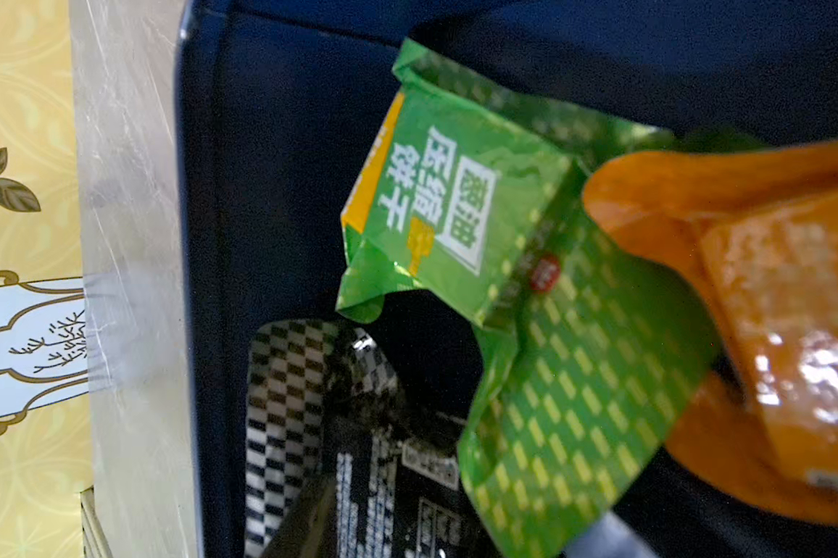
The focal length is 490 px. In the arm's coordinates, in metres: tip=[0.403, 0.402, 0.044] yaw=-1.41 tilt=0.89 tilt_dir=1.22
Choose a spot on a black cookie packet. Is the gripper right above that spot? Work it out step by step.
Black cookie packet: pixel (392, 524)
Going straight down, the gripper lands at: (401, 501)
Offset right in the picture ≈ 0.002 m
Offset up in the picture ≈ -0.002 m
Picture right, in the arm's axes = (cos(yaw), sin(yaw)) = (cos(-1.41), sin(-1.41)) = (0.160, -0.987)
Picture up, in the arm's axes = (-sin(yaw), cos(yaw)) = (0.987, 0.160)
Move = offset right * picture right + offset up * picture up = 0.002 * (0.160, -0.987) + (-0.002) * (0.987, 0.160) = (-0.002, -0.002) m
Goal = tip + move = (0.403, 0.402) + (-0.002, -0.002) = (0.401, 0.400) m
Distance to move = sqrt((-0.002)^2 + (-0.002)^2) = 0.003 m
Lined up (within 0.02 m)? 0.003 < 0.02, so yes
